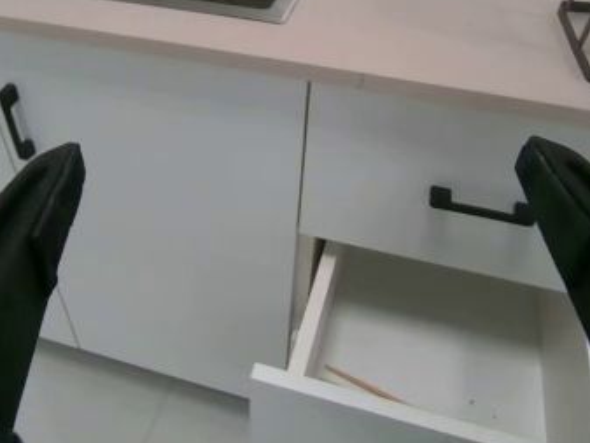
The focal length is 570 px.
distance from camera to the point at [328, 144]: 23 inches
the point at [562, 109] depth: 19 inches
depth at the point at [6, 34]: 23 inches
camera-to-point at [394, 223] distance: 25 inches
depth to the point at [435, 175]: 23 inches
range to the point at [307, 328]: 25 inches
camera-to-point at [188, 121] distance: 24 inches
